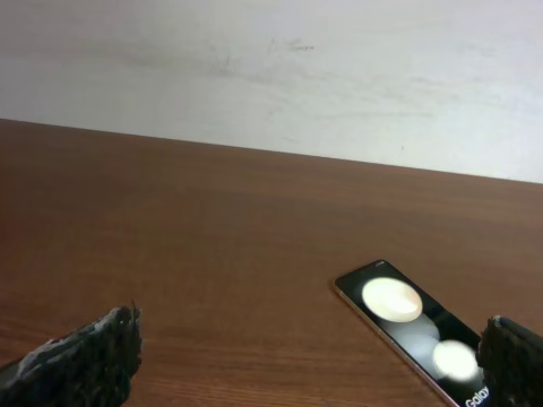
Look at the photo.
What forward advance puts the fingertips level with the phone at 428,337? 0.164 m.
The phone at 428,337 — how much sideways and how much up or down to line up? Right: 0.096 m; down: 0.171 m.
